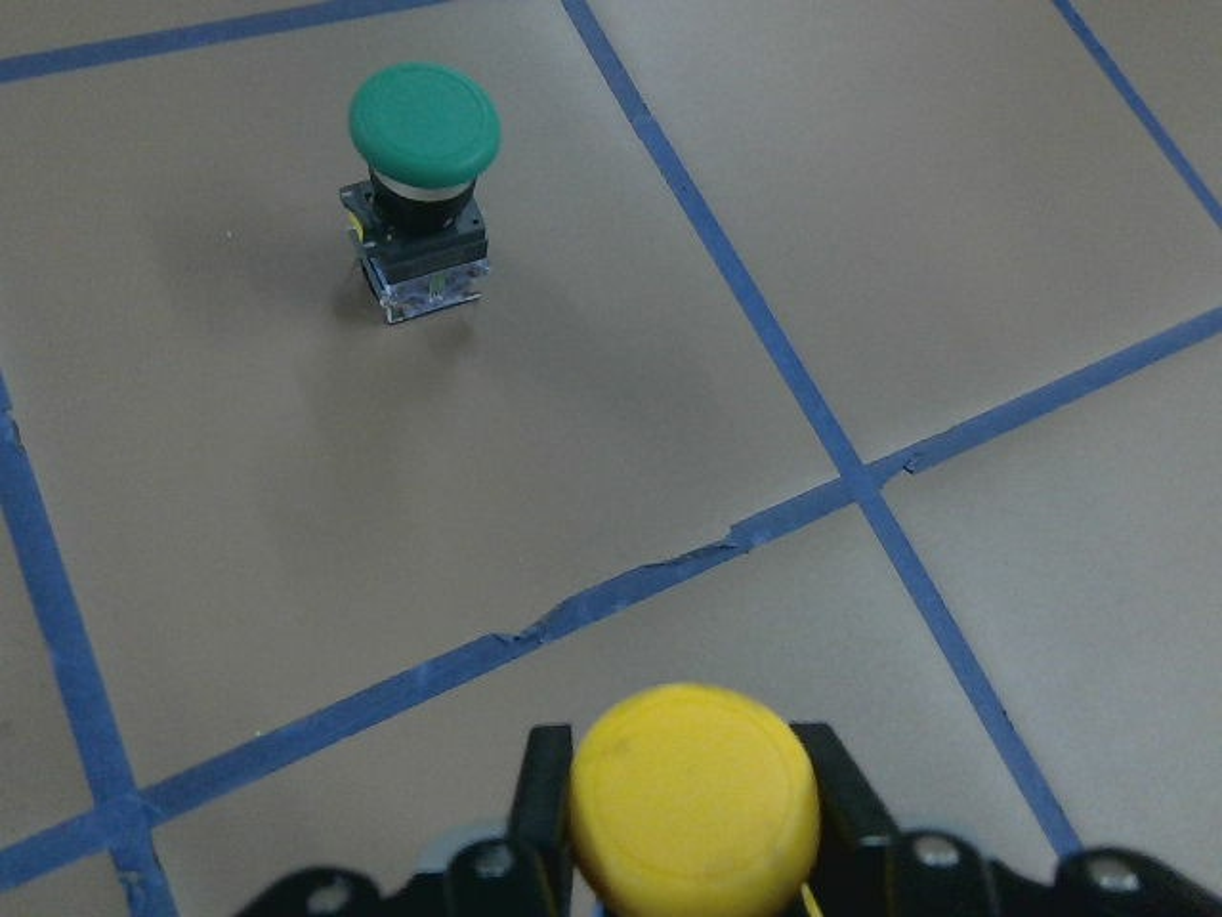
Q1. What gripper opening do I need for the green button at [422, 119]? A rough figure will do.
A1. 4 centimetres or so.

